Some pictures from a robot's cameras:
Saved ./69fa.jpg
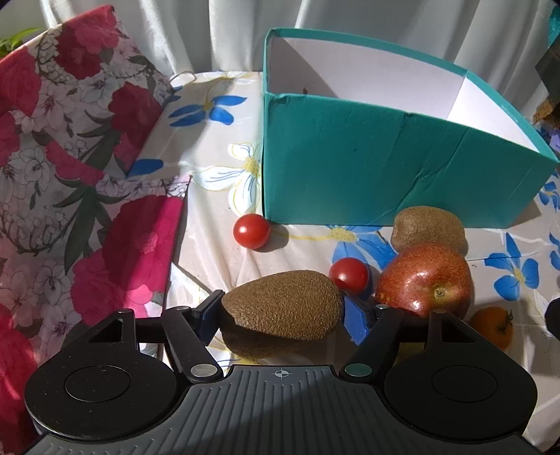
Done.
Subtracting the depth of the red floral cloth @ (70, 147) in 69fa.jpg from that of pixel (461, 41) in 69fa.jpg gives 14.0 cm.
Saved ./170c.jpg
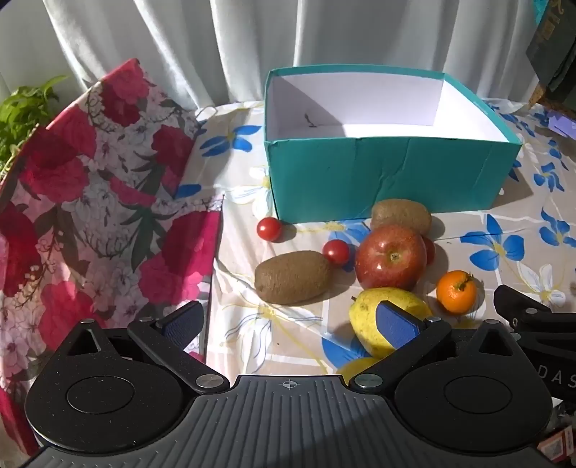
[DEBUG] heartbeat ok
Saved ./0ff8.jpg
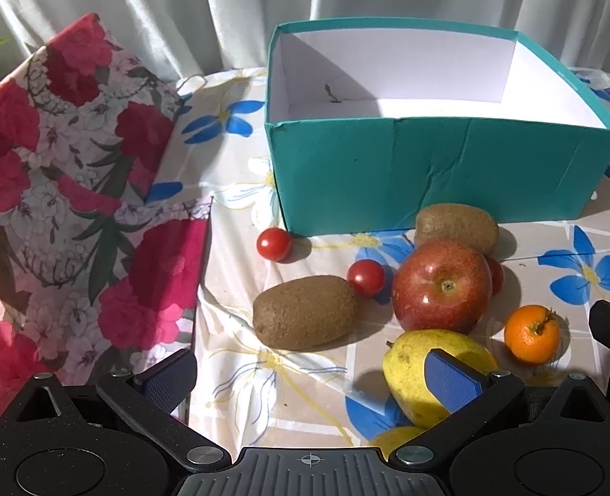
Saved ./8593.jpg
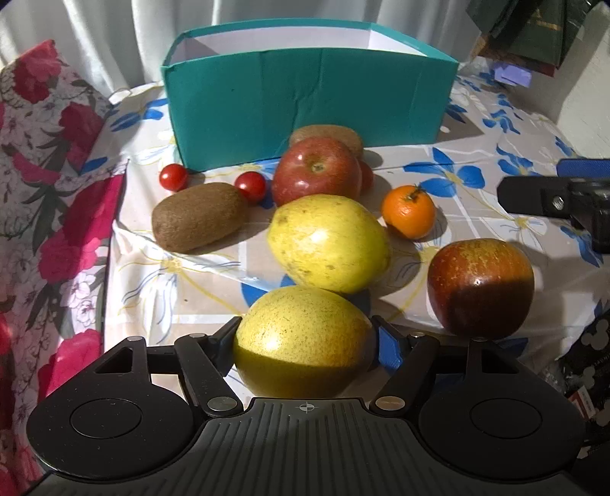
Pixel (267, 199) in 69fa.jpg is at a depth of 18.5 cm.
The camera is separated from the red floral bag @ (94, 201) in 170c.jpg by 24.3 cm.
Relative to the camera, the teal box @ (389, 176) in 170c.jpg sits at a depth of 24.5 cm.
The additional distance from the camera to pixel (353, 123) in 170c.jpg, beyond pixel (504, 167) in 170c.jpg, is 18.6 cm.
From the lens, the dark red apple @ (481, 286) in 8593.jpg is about 12.7 cm away.
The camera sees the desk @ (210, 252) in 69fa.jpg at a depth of 19.0 cm.
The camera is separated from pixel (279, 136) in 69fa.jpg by 14.1 cm.
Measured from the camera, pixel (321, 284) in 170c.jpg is 22.7 cm away.
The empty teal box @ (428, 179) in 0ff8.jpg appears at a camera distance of 23.7 cm.
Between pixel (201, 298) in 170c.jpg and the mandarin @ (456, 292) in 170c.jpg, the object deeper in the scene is pixel (201, 298) in 170c.jpg.
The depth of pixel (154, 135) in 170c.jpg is 33.9 cm.
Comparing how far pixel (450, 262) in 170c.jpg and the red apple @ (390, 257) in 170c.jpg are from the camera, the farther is pixel (450, 262) in 170c.jpg.
